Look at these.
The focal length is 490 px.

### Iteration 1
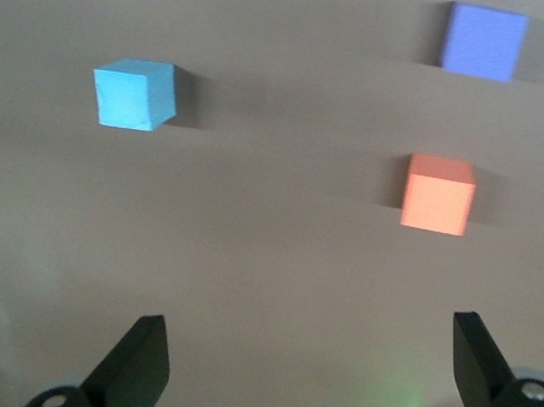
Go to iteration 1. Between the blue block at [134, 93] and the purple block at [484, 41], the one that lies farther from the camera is the blue block.

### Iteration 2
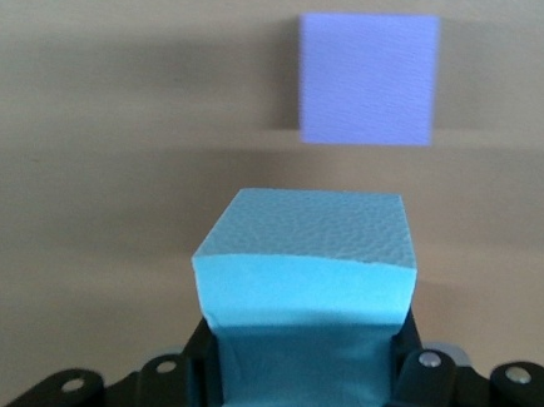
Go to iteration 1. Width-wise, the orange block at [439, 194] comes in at 6.9 cm.
